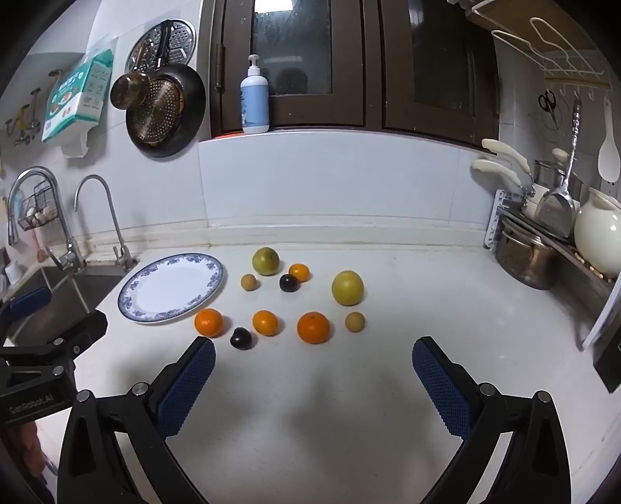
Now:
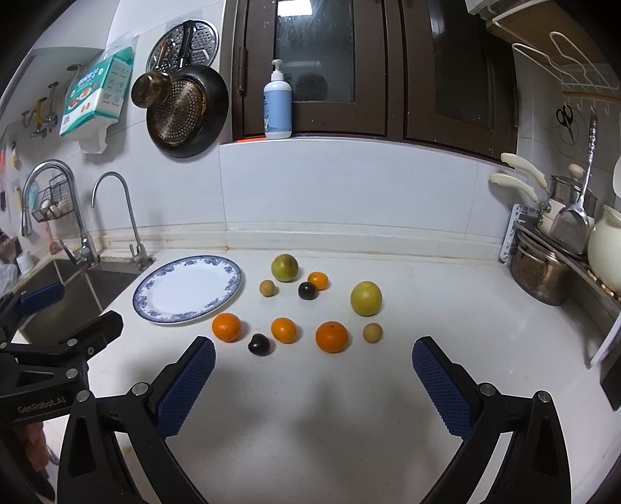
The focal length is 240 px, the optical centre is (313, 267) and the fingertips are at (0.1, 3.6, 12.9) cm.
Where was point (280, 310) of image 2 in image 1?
[262, 304]
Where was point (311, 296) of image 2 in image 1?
[292, 288]
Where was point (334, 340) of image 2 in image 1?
[315, 331]
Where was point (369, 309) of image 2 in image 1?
[351, 299]
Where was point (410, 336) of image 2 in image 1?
[395, 325]
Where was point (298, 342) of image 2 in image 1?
[280, 335]
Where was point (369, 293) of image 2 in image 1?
[350, 283]
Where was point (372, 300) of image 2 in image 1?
[354, 289]
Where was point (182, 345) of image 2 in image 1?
[170, 344]
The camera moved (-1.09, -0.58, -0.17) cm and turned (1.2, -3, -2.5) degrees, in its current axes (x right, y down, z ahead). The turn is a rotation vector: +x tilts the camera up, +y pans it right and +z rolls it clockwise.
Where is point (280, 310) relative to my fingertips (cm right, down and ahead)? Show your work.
In image 1: (262, 304)
Lens distortion: small
With the camera's turn undone = (262, 304) rotated by (-1.2, 3, 2.5) degrees = (273, 307)
Shift in x = 273 - 280 = -7 px, too small to triangulate
Depth ≈ 36.2 cm
Right of the camera ≈ -5.0 cm
Down from the camera ≈ 6.7 cm
From the fingertips = (right, down, depth) - fingertips = (-5.0, 6.7, 36.2) - (0.1, 3.6, 12.9) = (-5.1, 3.1, 23.3) cm
Between the fingers? no
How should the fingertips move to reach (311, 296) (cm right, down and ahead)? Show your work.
In image 1: (292, 288)
Lens distortion: small
With the camera's turn undone = (292, 288) rotated by (-1.2, 3, 2.5) degrees = (304, 292)
Shift in x = 304 - 311 = -7 px, too small to triangulate
Depth ≈ 38.0 cm
Right of the camera = (x - centre x) · depth / focal length = (311 - 313) · 38.0 / 240 = -0.3 cm
Down from the camera = (y - centre y) · depth / focal length = (296 - 267) · 38.0 / 240 = 4.6 cm
From the fingertips = (right, down, depth) - fingertips = (-0.3, 4.6, 38.0) - (0.1, 3.6, 12.9) = (-0.4, 1.0, 25.1) cm
Between the fingers? no
